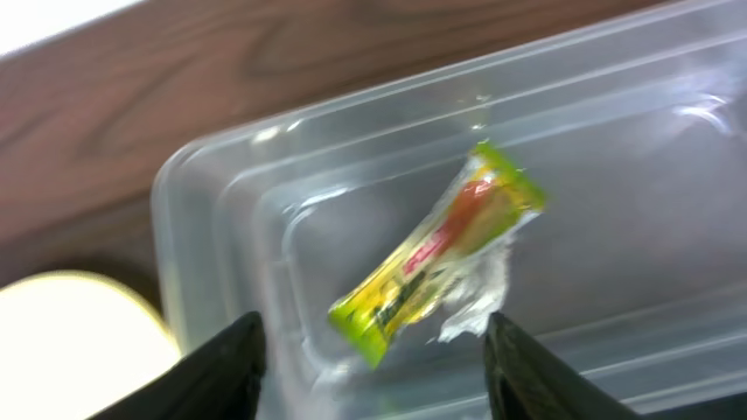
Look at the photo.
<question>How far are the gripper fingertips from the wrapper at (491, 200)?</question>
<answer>0.126 m</answer>
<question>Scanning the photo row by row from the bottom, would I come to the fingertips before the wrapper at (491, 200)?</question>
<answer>yes</answer>
